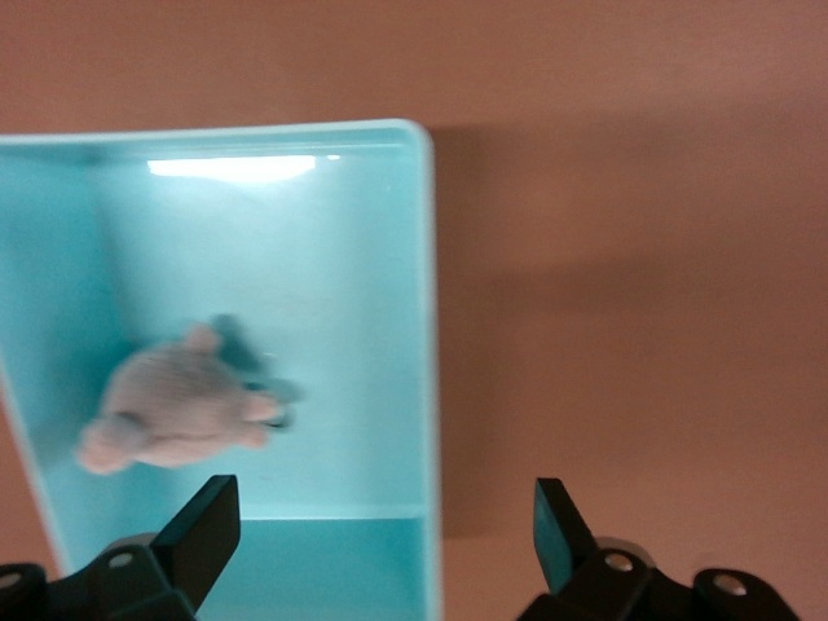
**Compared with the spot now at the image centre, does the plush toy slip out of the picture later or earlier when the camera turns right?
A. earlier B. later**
A

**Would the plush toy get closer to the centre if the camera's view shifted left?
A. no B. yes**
B

